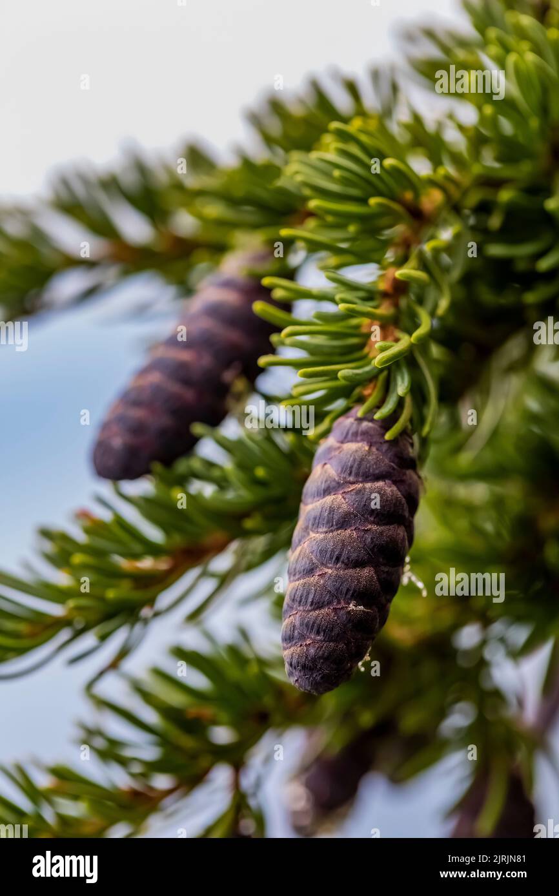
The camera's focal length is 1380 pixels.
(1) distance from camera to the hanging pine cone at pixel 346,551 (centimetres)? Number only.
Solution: 22.3
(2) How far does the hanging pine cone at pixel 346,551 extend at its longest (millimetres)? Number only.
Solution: 45
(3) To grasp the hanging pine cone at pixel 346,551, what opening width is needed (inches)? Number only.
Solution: 0.7
